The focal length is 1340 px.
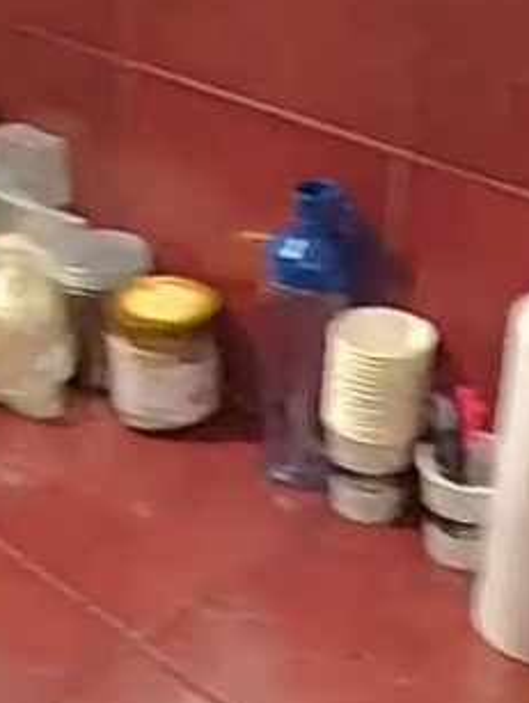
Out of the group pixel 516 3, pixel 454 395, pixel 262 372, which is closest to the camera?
pixel 516 3

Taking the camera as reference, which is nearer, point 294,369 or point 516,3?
point 516,3

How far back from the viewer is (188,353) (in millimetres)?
1168

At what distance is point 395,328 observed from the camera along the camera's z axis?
1.054 metres

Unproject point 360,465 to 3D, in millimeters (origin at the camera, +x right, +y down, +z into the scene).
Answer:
(76, 91, 1080)

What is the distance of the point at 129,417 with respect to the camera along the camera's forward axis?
120.7cm

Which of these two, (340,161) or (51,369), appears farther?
(51,369)

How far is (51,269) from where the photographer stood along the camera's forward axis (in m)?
1.203

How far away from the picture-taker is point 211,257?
118.7 cm

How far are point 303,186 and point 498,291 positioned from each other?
16.7 centimetres

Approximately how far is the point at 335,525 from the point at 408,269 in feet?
0.752

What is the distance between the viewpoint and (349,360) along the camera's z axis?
1.059 m

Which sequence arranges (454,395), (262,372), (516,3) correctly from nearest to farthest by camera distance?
(516,3)
(454,395)
(262,372)

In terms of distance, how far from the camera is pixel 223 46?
1104mm

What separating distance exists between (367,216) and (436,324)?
0.098 m

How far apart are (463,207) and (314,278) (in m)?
0.130

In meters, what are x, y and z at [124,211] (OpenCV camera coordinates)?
(-0.133, -0.132, 1.268)

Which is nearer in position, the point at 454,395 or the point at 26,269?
the point at 454,395

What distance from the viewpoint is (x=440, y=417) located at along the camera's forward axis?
1036mm

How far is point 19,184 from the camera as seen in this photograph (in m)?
1.257

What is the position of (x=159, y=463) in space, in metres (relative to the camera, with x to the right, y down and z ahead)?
(-0.096, 0.102, 1.219)

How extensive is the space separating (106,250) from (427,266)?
35.7 cm

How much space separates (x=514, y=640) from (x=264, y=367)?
0.308m
